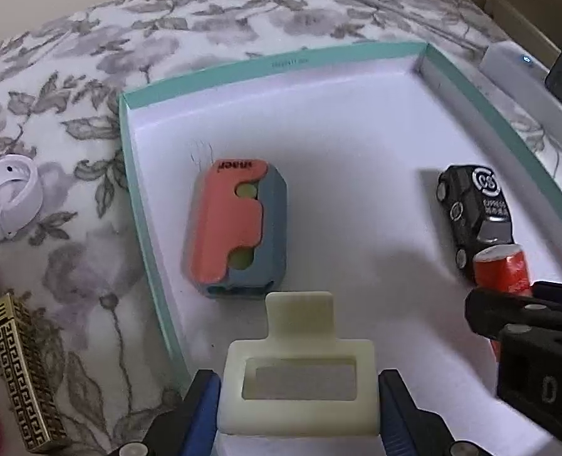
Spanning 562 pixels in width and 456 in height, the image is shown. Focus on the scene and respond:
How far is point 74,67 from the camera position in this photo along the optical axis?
287 millimetres

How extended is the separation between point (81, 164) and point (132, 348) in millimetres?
131

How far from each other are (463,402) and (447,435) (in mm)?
96

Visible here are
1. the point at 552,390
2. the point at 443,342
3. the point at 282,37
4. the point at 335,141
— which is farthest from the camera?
the point at 282,37

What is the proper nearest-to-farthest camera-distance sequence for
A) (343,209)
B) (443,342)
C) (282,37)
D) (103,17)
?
(443,342) → (343,209) → (282,37) → (103,17)

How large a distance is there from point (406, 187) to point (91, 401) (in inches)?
8.03

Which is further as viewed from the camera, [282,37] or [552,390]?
[282,37]

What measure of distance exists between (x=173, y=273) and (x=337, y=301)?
0.08 metres

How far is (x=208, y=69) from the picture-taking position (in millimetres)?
231

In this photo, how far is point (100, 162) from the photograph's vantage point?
0.743 feet

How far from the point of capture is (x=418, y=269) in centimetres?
18.9

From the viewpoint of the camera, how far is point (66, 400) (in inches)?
5.90

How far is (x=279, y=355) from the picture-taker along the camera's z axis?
123 mm

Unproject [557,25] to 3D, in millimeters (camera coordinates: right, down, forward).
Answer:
(484, -390, 492)

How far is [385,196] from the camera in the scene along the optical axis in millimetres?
213

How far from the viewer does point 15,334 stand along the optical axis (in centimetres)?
14.6

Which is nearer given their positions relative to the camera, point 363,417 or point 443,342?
point 363,417

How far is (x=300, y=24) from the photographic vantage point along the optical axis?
320 mm

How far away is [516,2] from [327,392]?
63.9 cm

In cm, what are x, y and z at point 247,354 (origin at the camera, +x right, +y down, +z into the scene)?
(-1.2, 4.2, 12.4)

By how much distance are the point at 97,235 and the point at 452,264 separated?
19.4 centimetres

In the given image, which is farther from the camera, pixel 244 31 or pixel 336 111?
pixel 244 31

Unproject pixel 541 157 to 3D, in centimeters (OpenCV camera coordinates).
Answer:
(20.1, -6.3, 24.9)
